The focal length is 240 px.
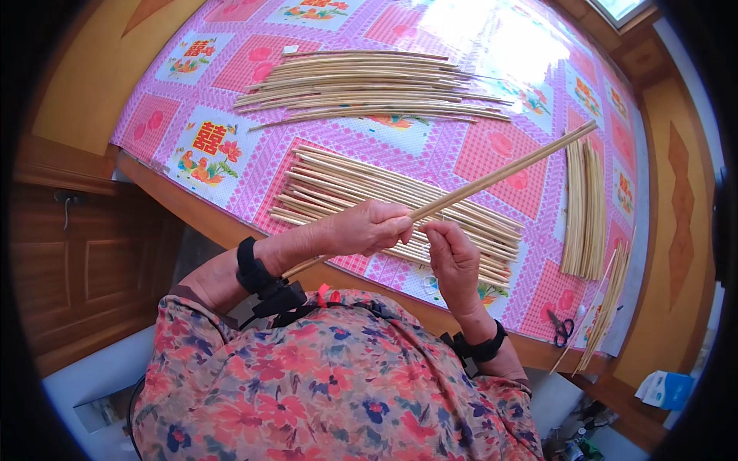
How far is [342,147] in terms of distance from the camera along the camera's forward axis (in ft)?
1.737

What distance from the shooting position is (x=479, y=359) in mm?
281

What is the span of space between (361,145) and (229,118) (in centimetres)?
38.2

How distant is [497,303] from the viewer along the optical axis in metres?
0.534

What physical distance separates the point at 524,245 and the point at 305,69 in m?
0.758

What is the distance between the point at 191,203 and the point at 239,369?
574 mm

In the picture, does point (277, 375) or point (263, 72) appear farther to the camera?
point (263, 72)

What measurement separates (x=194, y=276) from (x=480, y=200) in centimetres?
59.8

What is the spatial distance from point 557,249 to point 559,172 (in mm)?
250

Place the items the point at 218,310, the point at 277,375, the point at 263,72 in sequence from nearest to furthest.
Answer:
the point at 277,375
the point at 218,310
the point at 263,72

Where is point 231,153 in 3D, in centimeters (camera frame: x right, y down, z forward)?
(-36.0, -19.6, 52.0)

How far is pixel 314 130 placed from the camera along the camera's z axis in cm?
52.5

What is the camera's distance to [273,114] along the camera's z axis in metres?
0.524

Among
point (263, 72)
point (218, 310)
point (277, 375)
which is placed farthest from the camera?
point (263, 72)

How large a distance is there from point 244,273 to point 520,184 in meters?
0.657

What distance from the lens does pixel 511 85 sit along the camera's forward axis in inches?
21.93

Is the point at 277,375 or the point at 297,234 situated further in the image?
the point at 297,234

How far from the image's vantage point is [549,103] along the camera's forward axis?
0.570 m

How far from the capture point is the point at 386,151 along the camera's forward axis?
53.3cm

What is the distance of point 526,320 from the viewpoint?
1.757 ft

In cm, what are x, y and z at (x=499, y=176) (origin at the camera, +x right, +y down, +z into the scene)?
(14.5, -5.8, 23.1)

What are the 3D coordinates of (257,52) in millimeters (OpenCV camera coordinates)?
(-352, -551, 523)

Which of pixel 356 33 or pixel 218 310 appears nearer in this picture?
pixel 218 310
